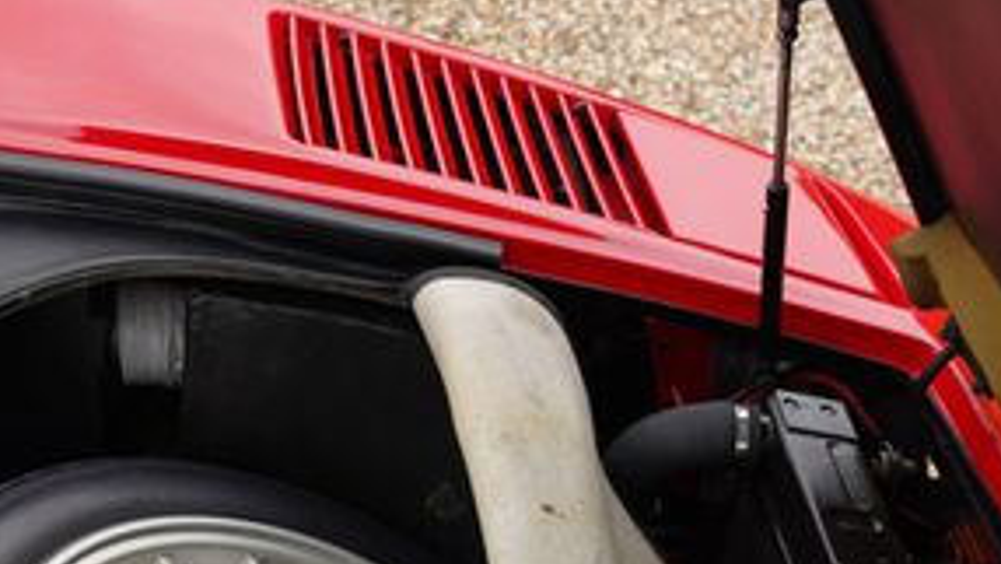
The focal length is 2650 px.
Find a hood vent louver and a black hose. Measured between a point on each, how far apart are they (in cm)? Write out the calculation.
Hood vent louver: pixel (456, 120), depth ≈ 236.0 cm
Black hose: pixel (680, 446), depth ≈ 214.9 cm
Gap across the image ≈ 34.6 cm
Depth gap = 236.0 − 214.9 = 21.1 cm
Distance = √(gap across the image² + depth gap²) = √(34.6² + 21.1²) = 40.5 cm
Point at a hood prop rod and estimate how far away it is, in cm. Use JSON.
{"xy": [778, 176], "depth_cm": 201.8}
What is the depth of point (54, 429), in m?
2.246
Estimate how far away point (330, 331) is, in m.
2.184
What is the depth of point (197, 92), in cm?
226.1
